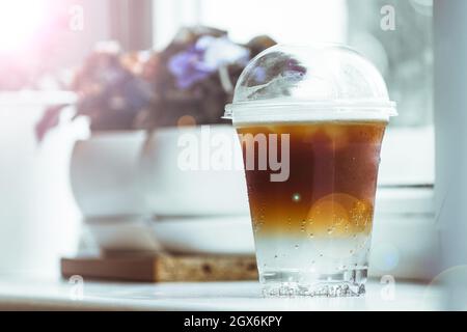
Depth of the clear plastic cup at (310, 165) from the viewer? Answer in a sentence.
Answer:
The camera sees the clear plastic cup at (310, 165) at a depth of 81.3 centimeters.
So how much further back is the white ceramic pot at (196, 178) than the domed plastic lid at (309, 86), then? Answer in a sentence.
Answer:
Along the optical axis, the white ceramic pot at (196, 178) is offset behind the domed plastic lid at (309, 86) by 21.9 centimeters.
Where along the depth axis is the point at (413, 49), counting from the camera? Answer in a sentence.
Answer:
The point at (413, 49) sits 111.7 centimeters from the camera.
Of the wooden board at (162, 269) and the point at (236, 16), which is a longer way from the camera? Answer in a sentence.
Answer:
Comparing the wooden board at (162, 269) with the point at (236, 16), the object at greater depth is the point at (236, 16).
